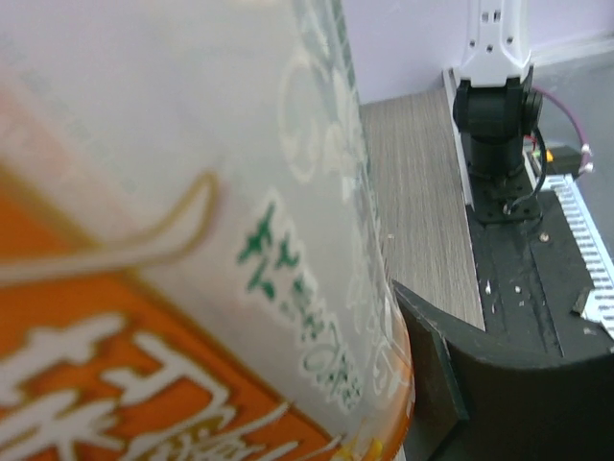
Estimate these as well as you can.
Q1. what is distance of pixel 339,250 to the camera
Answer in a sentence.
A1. The distance between the lens and pixel 339,250 is 6.4 cm.

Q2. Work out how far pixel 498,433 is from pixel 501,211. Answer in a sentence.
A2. The 3D distance between pixel 498,433 and pixel 501,211 comes to 45.0 cm.

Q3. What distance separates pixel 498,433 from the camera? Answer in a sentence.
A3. From where the picture was taken, pixel 498,433 is about 6.1 cm away.

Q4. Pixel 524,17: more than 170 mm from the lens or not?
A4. yep

